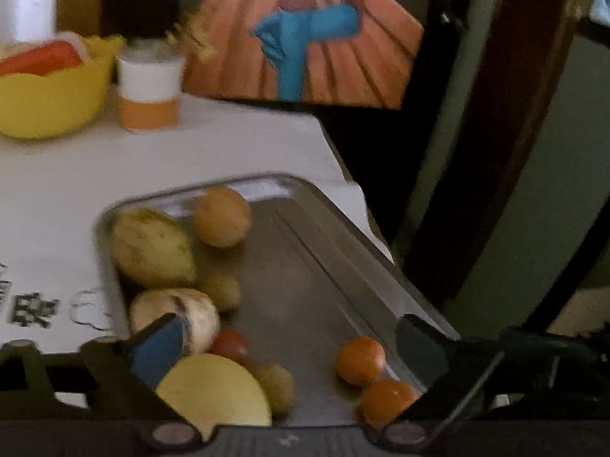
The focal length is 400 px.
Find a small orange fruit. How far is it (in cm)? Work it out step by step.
Position in the image: (361, 362)
Endpoints: (350, 383), (372, 339)
Size in the image = sqrt((372 - 350)**2 + (383 - 339)**2) = 49 px
Actual size ~ 2.9 cm
Depth = focal length * actual size / size in the image = 400 * 2.9 / 49 = 23.7 cm
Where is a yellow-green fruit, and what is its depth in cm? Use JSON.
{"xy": [151, 249], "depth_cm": 24.4}
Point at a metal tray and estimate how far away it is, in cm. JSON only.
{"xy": [317, 285], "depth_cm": 29.5}
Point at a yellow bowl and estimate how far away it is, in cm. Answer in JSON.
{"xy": [27, 108], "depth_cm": 35.3}
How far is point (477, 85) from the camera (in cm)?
88.0
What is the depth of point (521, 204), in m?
0.740
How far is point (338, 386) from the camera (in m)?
0.226
